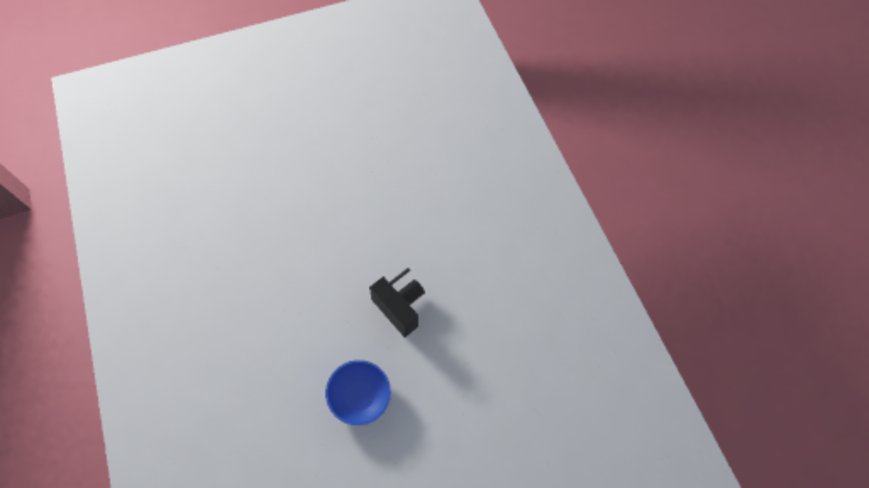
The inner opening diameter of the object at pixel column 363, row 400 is 11.3 cm.
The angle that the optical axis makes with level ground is 64 degrees.
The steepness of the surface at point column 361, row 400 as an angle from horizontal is 2 degrees.
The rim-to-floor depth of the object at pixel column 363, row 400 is 3.6 cm.
